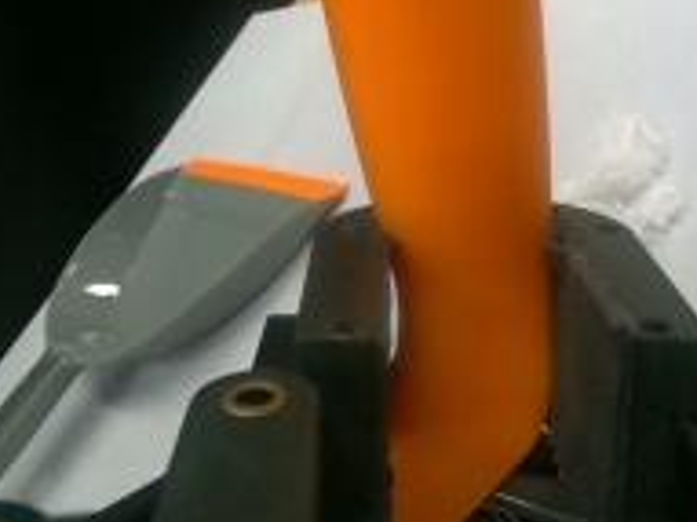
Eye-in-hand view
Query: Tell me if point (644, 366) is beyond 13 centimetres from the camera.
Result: No
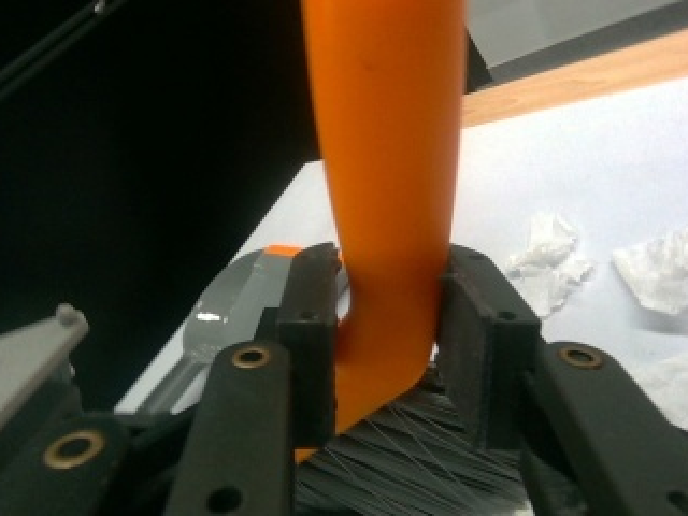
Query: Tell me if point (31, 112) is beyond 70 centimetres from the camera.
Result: No
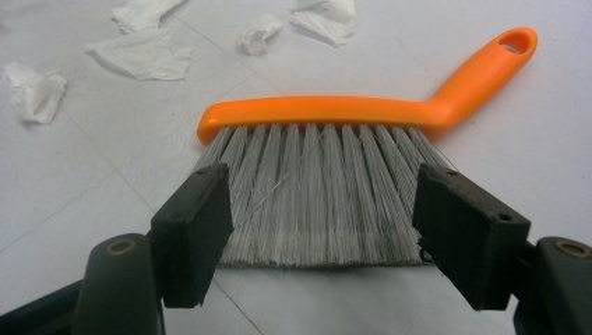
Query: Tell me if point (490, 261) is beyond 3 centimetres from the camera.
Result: Yes
